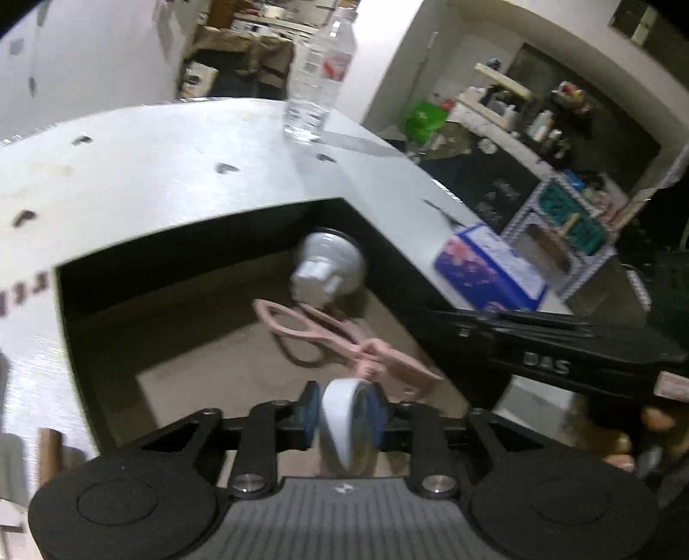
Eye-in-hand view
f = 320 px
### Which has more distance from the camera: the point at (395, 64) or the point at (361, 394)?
the point at (395, 64)

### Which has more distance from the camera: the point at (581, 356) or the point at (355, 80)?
the point at (355, 80)

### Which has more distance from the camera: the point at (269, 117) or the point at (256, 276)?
the point at (269, 117)

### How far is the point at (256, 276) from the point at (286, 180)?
roughly 17.2 cm

